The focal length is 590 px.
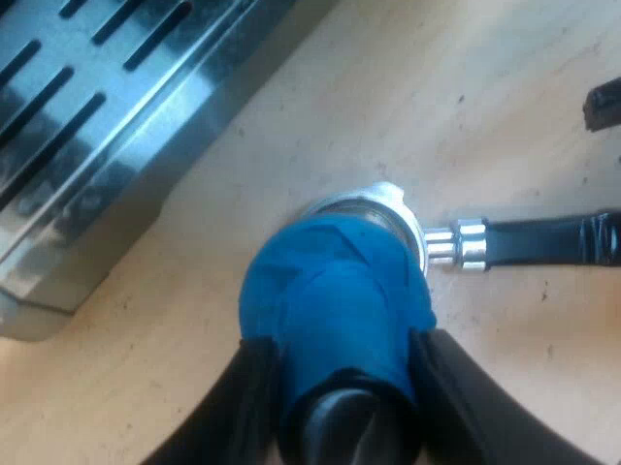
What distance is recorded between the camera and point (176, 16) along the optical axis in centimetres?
22.5

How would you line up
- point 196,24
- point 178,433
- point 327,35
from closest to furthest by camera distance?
point 178,433 → point 196,24 → point 327,35

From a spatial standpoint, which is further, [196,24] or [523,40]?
[523,40]

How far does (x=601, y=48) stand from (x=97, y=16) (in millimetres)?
237

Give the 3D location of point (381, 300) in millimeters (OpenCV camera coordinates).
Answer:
(14, 12, 129)

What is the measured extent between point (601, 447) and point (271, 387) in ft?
0.796

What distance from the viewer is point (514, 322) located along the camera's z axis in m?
0.284

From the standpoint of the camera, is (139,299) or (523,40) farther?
(523,40)

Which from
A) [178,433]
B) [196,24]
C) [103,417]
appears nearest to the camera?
[178,433]

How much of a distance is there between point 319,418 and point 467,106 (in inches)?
9.08

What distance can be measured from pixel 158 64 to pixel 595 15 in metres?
0.219

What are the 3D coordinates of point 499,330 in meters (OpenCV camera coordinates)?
(0.087, 0.040, 0.283)

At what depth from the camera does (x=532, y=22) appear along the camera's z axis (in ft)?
0.969

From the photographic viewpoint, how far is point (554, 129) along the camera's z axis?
11.51 inches

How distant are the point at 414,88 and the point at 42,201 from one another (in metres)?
0.175

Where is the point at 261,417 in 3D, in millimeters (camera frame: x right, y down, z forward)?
(-9, 27, 93)

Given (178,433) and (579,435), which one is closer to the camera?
(178,433)

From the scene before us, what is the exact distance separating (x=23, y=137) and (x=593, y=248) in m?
0.238

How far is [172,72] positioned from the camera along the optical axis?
0.735ft

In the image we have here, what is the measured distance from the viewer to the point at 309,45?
0.936 feet

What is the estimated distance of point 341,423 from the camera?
9.3cm

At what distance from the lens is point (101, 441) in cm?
26.5

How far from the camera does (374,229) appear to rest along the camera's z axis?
15.0cm
